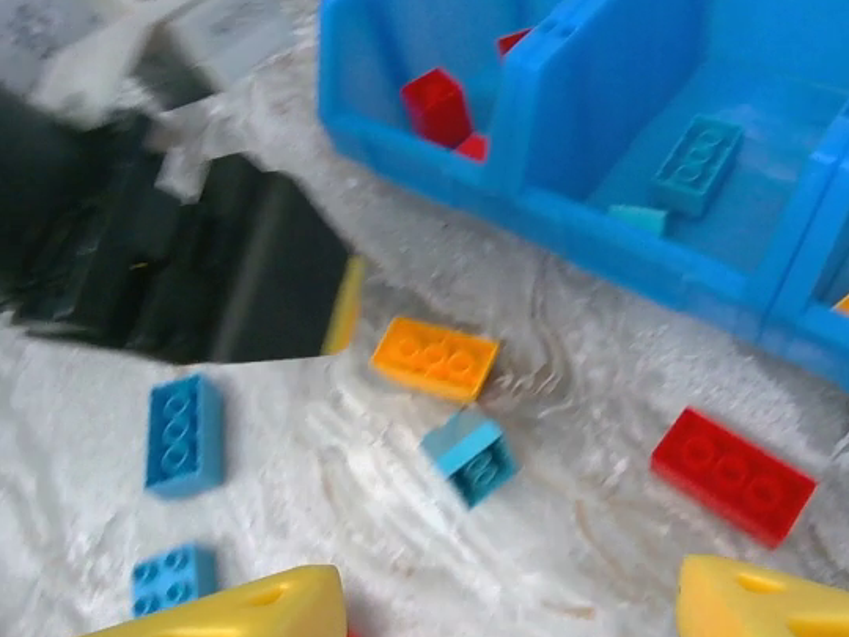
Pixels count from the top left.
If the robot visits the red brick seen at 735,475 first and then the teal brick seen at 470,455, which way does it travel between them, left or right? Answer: left
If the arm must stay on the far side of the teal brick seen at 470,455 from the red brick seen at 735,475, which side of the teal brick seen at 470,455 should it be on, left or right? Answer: left
